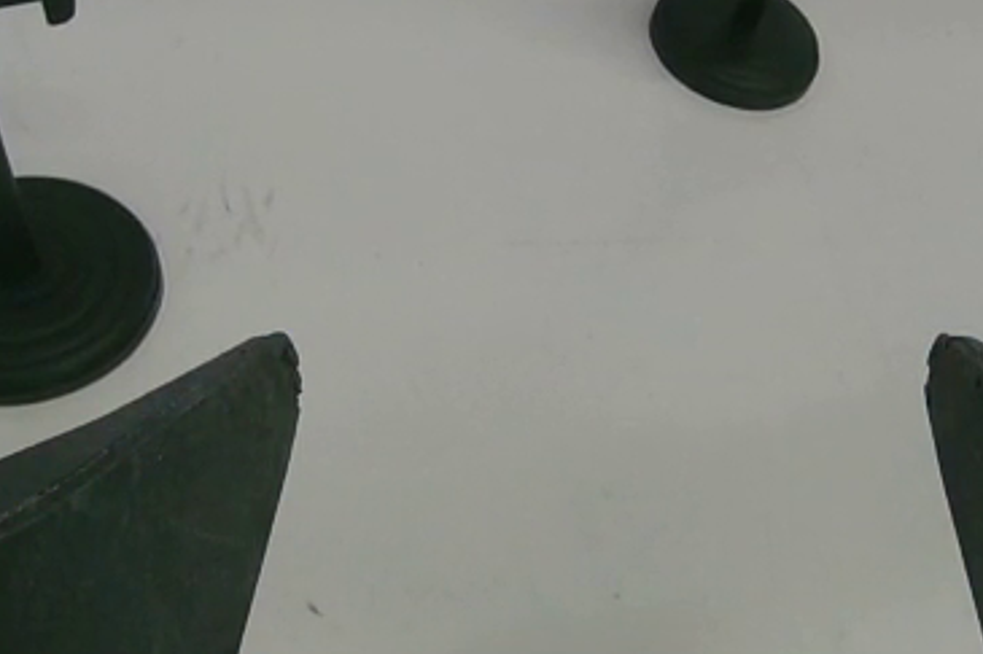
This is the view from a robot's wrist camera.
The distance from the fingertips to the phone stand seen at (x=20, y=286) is 392 millimeters.
